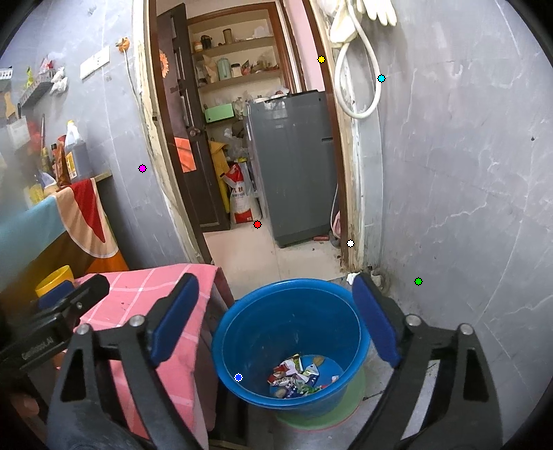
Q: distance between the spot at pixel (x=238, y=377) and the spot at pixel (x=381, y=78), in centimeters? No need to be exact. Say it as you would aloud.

ninety centimetres

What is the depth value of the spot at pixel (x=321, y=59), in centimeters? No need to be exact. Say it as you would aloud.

sixty-five centimetres

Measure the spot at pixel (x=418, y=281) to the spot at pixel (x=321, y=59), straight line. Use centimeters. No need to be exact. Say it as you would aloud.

ninety-two centimetres

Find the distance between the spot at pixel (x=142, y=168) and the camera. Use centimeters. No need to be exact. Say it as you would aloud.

sixty-six centimetres

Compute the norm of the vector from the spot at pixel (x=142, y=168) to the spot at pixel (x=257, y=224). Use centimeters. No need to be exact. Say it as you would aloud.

one hundred seven centimetres

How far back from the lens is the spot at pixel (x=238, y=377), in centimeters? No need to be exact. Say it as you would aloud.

twenty-nine centimetres

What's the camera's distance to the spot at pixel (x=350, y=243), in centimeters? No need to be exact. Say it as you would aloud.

ninety-two centimetres

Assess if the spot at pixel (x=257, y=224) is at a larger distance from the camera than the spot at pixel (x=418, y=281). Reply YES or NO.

YES

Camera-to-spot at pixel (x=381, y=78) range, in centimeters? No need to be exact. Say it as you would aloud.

fifty-three centimetres

